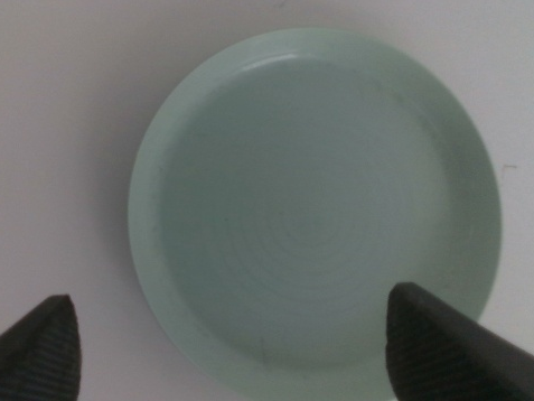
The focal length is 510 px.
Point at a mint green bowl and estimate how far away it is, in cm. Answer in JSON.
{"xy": [316, 199], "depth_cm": 27.2}
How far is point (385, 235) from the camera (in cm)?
27.3
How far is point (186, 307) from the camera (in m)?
0.26
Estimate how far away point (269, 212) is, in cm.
26.9
